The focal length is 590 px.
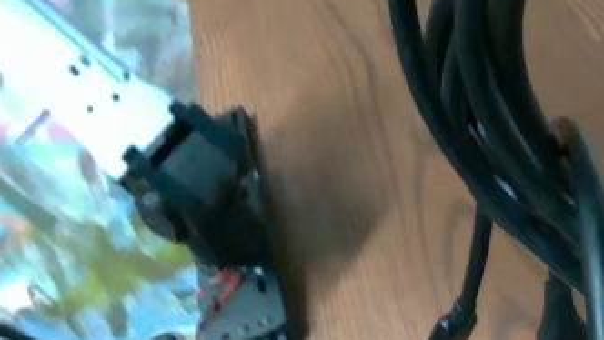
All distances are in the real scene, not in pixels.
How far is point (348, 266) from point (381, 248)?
33 millimetres

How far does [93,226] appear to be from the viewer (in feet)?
4.285

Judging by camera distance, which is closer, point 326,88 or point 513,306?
point 513,306

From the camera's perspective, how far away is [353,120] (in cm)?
64.8

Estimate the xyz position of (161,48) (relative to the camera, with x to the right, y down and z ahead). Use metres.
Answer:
(-0.234, -0.208, 1.062)

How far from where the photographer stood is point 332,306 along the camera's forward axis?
0.500 meters

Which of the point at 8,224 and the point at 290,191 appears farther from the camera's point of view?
the point at 8,224

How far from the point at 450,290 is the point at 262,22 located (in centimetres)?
52.0

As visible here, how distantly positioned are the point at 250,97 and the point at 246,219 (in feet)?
0.881

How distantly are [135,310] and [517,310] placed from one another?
122.0 centimetres

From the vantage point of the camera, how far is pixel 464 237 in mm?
496

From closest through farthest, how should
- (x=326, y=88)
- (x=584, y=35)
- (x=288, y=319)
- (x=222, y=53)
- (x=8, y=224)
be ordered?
(x=288, y=319), (x=584, y=35), (x=326, y=88), (x=222, y=53), (x=8, y=224)

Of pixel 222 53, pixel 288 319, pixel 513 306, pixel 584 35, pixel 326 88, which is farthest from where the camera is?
pixel 222 53

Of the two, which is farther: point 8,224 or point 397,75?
point 8,224

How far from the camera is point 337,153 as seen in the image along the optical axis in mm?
621

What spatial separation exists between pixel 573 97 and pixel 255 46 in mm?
431

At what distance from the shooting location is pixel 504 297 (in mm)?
444

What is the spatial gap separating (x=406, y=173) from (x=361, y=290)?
13.1 cm

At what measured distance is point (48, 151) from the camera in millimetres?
1168

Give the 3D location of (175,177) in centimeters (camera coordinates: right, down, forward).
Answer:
(-8.7, 0.5, 44.1)

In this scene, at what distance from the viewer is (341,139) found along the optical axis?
63.5cm

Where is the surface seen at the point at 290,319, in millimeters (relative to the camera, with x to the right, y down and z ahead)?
(-8, 123, 491)

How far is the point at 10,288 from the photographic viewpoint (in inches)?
54.45
